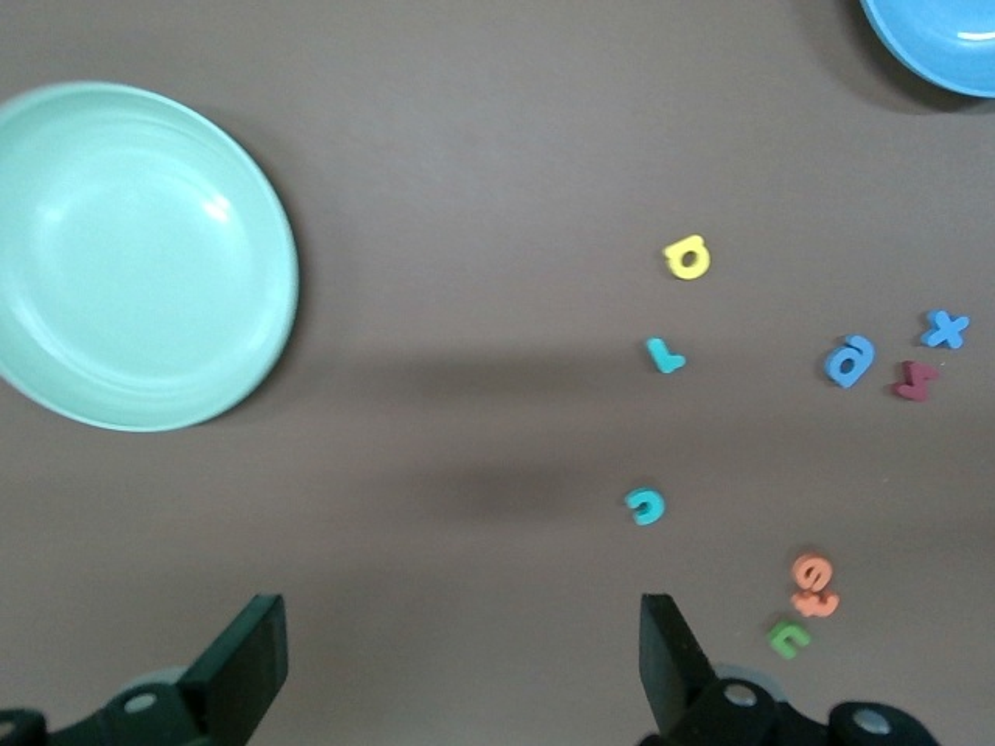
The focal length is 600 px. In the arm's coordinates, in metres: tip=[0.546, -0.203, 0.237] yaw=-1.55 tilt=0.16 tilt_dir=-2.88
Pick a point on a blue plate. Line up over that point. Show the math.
Blue plate: pixel (933, 33)
Spot straight below the gripper: (472, 386)
Gap right in the picture ≈ 0.281 m
Gap up in the picture ≈ 0.209 m
Picture right, in the arm's axes = (cos(yaw), sin(yaw)) = (cos(-1.55), sin(-1.55)) = (0.021, -1.000)
Picture up, in the arm's axes = (-sin(yaw), cos(yaw)) = (1.000, 0.021)
Move = gap right × picture right + gap up × picture up = 0.281 × (0.021, -1.000) + 0.209 × (1.000, 0.021) = (0.215, -0.277) m
New position = tip + move = (0.546, -0.203) + (0.215, -0.277) = (0.761, -0.480) m
Distance to move = √(0.215² + (-0.277)²) = 0.351 m
Lined up before the move (within 0.02 m)? 0.351 ≥ 0.02, so no
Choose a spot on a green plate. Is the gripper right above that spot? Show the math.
Green plate: pixel (131, 258)
Spot straight below the gripper: (472, 386)
Gap right in the picture ≈ -0.205 m
Gap up in the picture ≈ 0.087 m
Picture right, in the arm's axes = (cos(yaw), sin(yaw)) = (cos(-1.55), sin(-1.55)) = (0.021, -1.000)
Picture up, in the arm's axes = (-sin(yaw), cos(yaw)) = (1.000, 0.021)
Move = gap right × picture right + gap up × picture up = -0.205 × (0.021, -1.000) + 0.087 × (1.000, 0.021) = (0.083, 0.207) m
New position = tip + move = (0.546, -0.203) + (0.083, 0.207) = (0.629, 0.004) m
Distance to move = √(0.083² + 0.207²) = 0.223 m
Lined up (within 0.02 m)? 0.223 ≥ 0.02, so no
